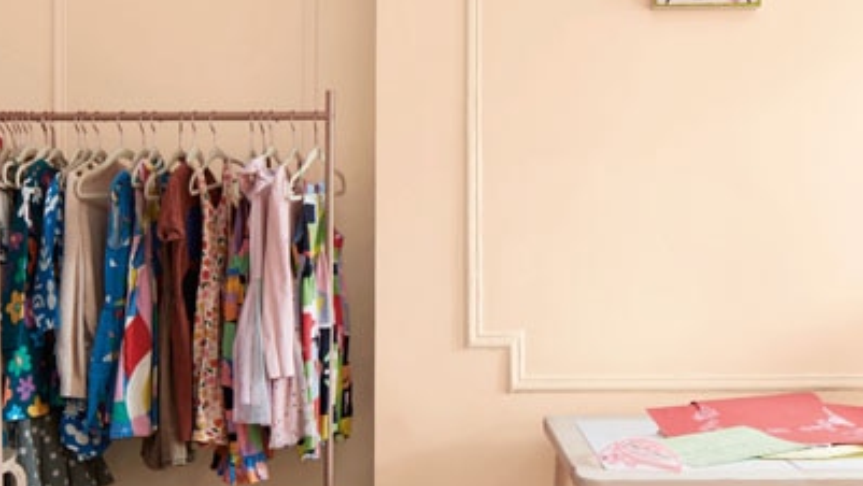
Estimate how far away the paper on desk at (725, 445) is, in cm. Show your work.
Edge pixels: (674, 460), (804, 445)
True size ≈ 31.0 cm
Apparent size = √((804 − 674)² + (460 − 445)²) = 131 px
Focal length ≈ 1100 px
Distance = focal length × true size / apparent size = 1100 × 31.0 / 131 = 260.3 cm
